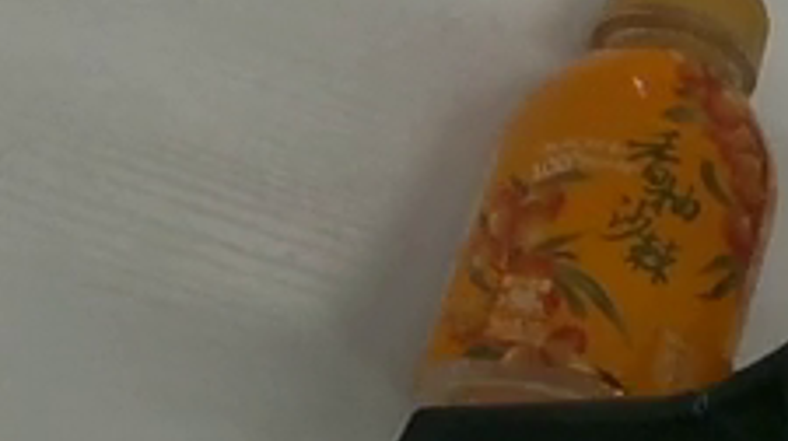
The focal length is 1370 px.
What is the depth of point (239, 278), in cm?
30.8
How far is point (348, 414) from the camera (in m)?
0.313
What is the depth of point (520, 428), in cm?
21.3
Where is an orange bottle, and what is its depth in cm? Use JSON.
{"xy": [604, 274], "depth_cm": 27.3}
